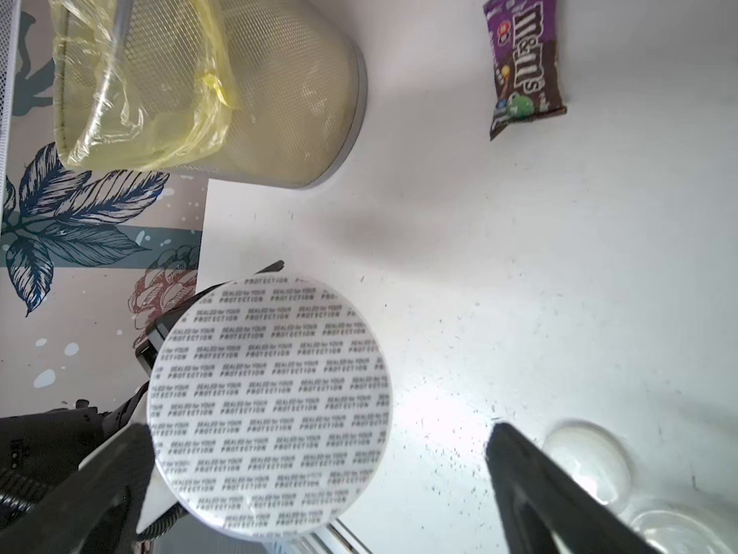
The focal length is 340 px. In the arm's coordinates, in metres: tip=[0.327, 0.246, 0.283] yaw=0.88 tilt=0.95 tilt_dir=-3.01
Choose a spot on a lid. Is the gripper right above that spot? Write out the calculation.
Lid: at (270, 401)
Where the gripper would land: (381, 416)
Offset right in the image ≈ -0.027 m
Offset up in the image ≈ 0.004 m
Image right, in the arm's axes = (cos(yaw), sin(yaw)) = (cos(0.88), sin(0.88)) = (0.637, 0.771)
Image up, in the arm's axes = (-sin(yaw), cos(yaw)) = (-0.771, 0.637)
Move = offset right × image right + offset up × image up = -0.027 × (0.637, 0.771) + 0.004 × (-0.771, 0.637) = (-0.020, -0.018) m
Target = tip + move = (0.327, 0.246) + (-0.020, -0.018) = (0.307, 0.228) m
Length of the move = √((-0.020)² + (-0.018)²) = 0.027 m
Lined up (within 0.02 m)? 0.027 ≥ 0.02, so no
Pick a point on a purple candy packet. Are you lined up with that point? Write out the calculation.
Purple candy packet: at (525, 50)
Where the gripper would land: (381, 416)
Offset right in the image ≈ 0.002 m
Offset up in the image ≈ 0.226 m
Image right, in the arm's axes = (cos(yaw), sin(yaw)) = (cos(0.88), sin(0.88)) = (0.637, 0.771)
Image up, in the arm's axes = (-sin(yaw), cos(yaw)) = (-0.771, 0.637)
Move = offset right × image right + offset up × image up = 0.002 × (0.637, 0.771) + 0.226 × (-0.771, 0.637) = (-0.173, 0.146) m
Target = tip + move = (0.327, 0.246) + (-0.173, 0.146) = (0.154, 0.392) m
Length of the move = √((-0.173)² + 0.146²) = 0.226 m
Lined up (within 0.02 m)? 0.226 ≥ 0.02, so no
